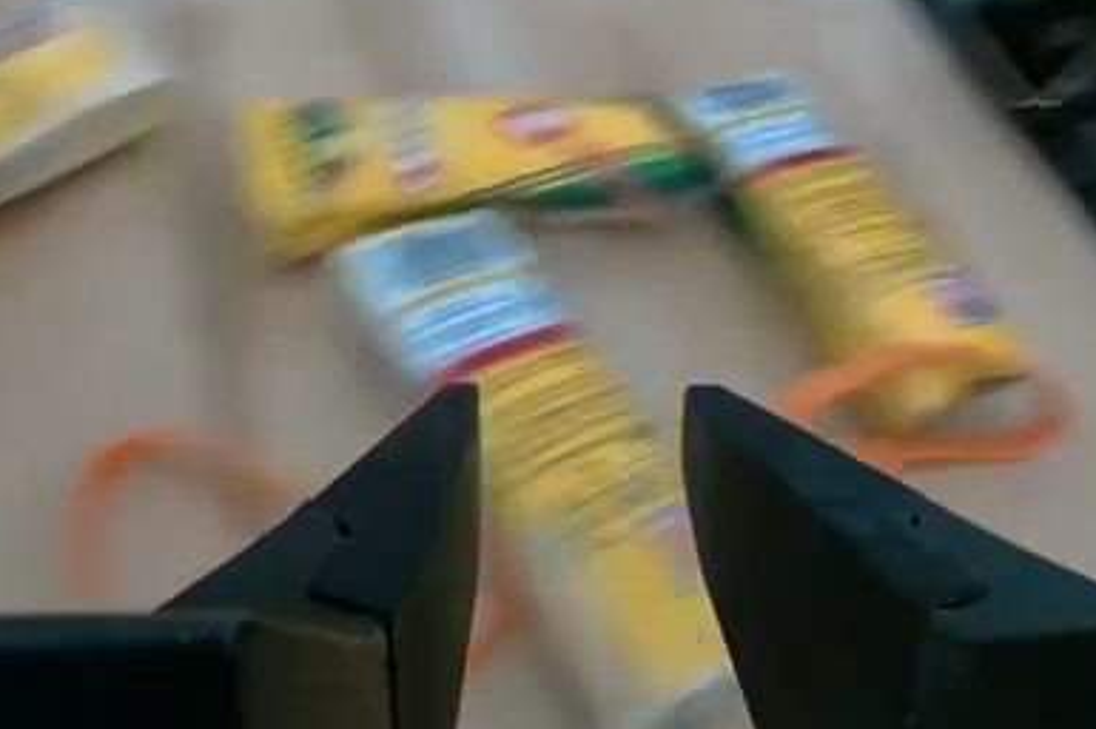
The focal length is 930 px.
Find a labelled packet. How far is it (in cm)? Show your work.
Position in the image: (451, 297)
Endpoints: (423, 224), (699, 702)
Apparent span = √((699 - 423)² + (702 - 224)²) = 552 px
True span ≈ 9.5 cm
Distance from the camera = focal length × true span / apparent span = 930 × 9.5 / 552 = 16.0 cm
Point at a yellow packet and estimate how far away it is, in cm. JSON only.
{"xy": [886, 291], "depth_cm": 19.1}
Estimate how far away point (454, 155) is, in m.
0.189
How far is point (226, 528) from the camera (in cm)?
15.5
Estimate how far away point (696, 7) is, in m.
0.278
